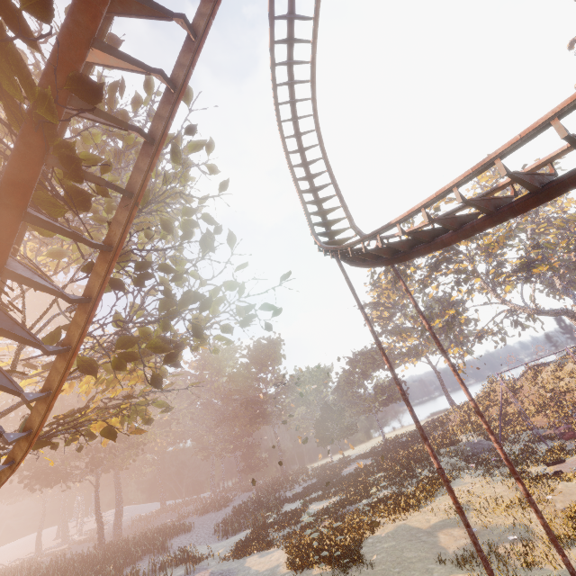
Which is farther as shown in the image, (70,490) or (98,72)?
(70,490)

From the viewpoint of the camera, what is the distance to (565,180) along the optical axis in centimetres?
547

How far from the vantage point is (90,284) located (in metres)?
4.74

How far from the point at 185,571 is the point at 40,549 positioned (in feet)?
185

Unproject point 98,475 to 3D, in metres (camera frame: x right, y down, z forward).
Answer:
(-26.74, 26.49, 40.66)

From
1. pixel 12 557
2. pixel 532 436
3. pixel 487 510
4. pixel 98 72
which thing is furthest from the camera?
pixel 12 557

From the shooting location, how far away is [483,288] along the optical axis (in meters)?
43.9

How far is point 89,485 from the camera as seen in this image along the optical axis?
6278cm

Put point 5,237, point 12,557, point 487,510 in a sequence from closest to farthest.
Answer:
point 5,237, point 487,510, point 12,557

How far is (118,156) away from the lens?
9586 mm

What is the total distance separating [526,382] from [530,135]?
44386mm

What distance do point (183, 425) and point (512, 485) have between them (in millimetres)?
68468

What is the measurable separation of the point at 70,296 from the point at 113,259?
825 mm

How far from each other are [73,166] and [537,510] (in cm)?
1327

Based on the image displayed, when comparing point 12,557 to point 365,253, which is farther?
point 12,557

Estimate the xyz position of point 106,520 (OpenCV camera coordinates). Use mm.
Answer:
(-45731, 58667, 72625)

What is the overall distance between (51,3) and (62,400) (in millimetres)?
46885

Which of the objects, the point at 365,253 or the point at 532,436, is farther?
the point at 532,436

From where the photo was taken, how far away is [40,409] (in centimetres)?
511

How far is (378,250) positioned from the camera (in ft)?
32.2

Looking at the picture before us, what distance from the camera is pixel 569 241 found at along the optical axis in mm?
32500

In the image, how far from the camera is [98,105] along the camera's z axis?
5004 mm

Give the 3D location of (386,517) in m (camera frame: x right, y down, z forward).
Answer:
(6.06, 14.08, 17.70)
